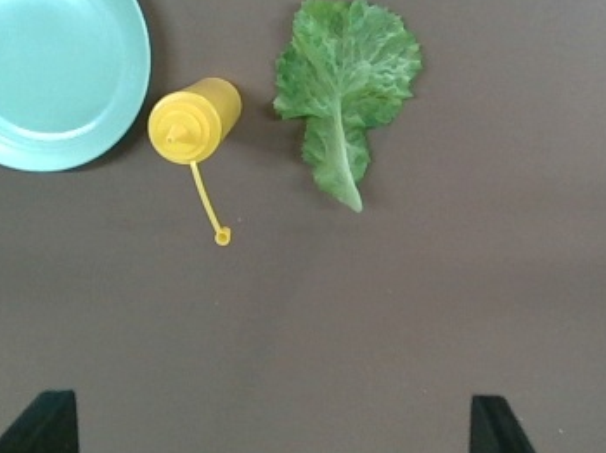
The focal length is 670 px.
* **gripper translation to the green lettuce leaf:** Right by 3.1 cm, up by 8.7 cm and forward by 39.6 cm
* **end effector to the yellow mustard bottle axial:** 26.9 cm
* **the yellow mustard bottle sideways correction:** Left by 7.0 cm
* **Wrist camera up/down from the tool axis toward the yellow mustard bottle:** Up
